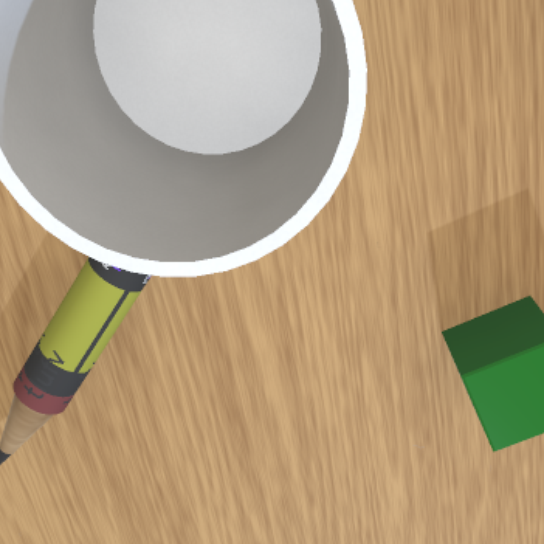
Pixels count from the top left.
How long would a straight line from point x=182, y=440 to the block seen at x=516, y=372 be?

0.119 meters.

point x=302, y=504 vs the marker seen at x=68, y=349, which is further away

Point x=302, y=504.

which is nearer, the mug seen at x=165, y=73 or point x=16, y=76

Point x=16, y=76.

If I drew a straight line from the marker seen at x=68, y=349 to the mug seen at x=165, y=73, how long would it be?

0.088 meters.

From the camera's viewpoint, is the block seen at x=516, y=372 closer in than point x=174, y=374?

Yep.

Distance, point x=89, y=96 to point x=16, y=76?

0.049 meters.

